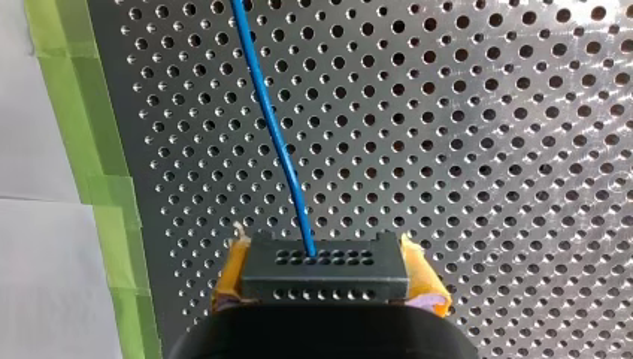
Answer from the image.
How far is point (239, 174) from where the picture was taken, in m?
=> Its depth is about 0.352 m.
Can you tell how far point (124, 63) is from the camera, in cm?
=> Approximately 32.8 cm.
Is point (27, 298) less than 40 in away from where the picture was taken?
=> yes
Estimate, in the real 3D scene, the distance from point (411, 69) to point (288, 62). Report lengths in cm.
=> Roughly 8.4 cm.
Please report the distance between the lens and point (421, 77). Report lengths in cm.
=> 30.3 cm or so.
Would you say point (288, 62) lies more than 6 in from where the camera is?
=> yes
